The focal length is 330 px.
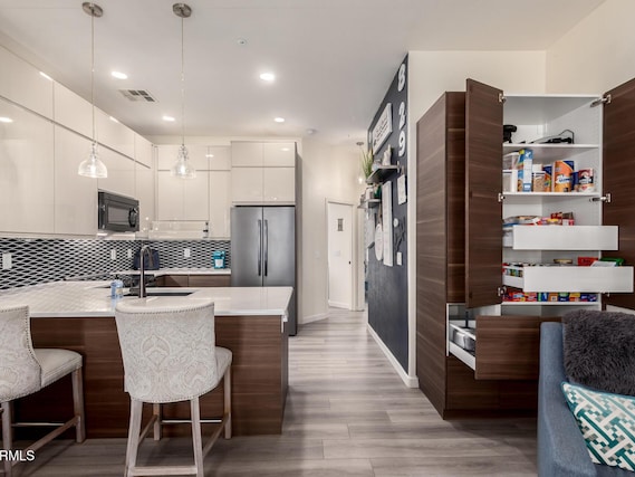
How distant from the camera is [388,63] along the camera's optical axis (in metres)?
3.05

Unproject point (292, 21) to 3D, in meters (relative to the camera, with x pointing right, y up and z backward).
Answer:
(-0.19, 1.61, -2.43)

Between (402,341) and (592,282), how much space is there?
5.24ft

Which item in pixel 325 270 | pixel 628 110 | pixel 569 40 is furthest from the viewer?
pixel 325 270

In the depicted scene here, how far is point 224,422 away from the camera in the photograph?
79.9 inches

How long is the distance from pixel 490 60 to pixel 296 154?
266cm

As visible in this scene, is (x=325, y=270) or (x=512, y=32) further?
(x=325, y=270)

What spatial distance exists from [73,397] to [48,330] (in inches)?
18.4

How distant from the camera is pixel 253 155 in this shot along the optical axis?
453 cm

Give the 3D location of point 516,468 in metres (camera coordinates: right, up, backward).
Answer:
(1.15, -1.33, -1.91)

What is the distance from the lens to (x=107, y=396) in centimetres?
211

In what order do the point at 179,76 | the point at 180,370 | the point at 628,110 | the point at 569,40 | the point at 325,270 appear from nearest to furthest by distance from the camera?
the point at 180,370 → the point at 628,110 → the point at 569,40 → the point at 179,76 → the point at 325,270

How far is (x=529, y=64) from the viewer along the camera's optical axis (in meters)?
2.93

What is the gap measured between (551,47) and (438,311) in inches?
97.3

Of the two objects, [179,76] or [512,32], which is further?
[179,76]

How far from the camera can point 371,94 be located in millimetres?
3700

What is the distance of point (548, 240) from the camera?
2.09 meters

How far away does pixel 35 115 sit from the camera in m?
2.42

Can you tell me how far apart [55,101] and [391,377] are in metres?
3.79

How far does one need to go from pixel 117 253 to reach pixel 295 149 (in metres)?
2.80

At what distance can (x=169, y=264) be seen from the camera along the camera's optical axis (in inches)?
190

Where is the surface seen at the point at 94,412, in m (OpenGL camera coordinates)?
(-1.46, -1.14, -2.11)
